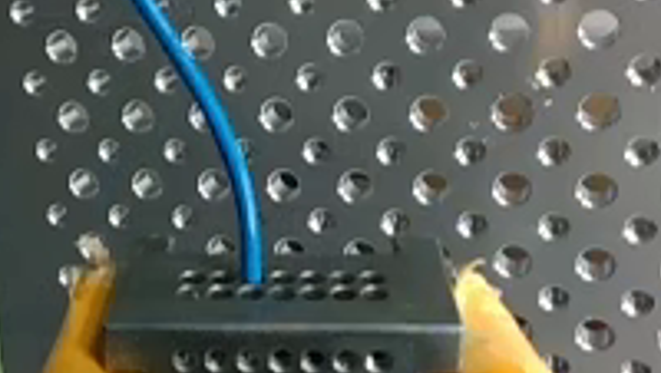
the perforated table seen at (636, 80) depth: 24.0cm
camera-to-point at (266, 110) distance: 26.3cm
distance the perforated table seen at (636, 80) to the point at (652, 136): 1.4cm
depth to the point at (589, 103): 24.5cm
